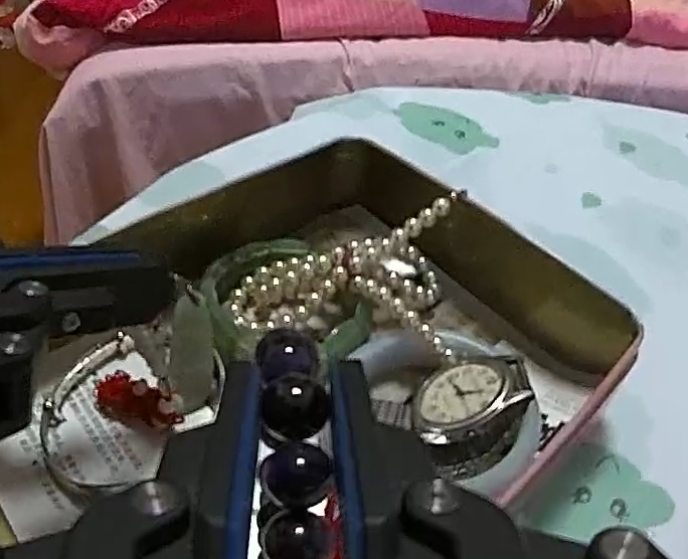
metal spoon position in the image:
not in frame
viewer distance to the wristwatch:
19.3 centimetres
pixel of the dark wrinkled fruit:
not found
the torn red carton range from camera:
can't see any torn red carton
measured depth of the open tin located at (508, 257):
22.4 centimetres
